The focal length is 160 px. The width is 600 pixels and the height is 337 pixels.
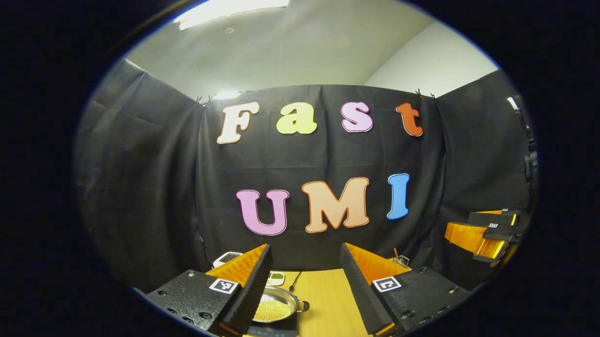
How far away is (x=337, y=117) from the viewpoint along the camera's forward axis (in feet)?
2.673

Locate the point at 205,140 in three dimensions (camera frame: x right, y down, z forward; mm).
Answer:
(-631, -214, 894)

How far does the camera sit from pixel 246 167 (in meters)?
0.837

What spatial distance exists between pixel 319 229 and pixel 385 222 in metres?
0.382

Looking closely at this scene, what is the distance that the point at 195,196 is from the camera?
852 millimetres

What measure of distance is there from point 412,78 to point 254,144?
1422mm

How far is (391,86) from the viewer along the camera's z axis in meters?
1.201

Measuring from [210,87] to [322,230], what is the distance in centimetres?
263.4

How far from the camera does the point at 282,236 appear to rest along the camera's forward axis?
2.525ft

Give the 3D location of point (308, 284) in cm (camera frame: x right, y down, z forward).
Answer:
(3.6, 69.5, 60.8)

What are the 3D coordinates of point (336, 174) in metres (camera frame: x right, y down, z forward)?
(0.186, 0.032, 0.776)

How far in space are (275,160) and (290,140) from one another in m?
0.143

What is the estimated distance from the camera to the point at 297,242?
2.503ft

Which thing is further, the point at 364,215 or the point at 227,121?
the point at 227,121

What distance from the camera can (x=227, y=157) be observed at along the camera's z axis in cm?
85.9

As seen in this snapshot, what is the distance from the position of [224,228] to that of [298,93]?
1050 mm

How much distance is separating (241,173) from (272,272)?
27.55 inches

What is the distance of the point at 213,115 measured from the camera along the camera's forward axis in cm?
92.6

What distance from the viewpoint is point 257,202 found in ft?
2.646

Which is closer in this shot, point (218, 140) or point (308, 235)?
point (308, 235)
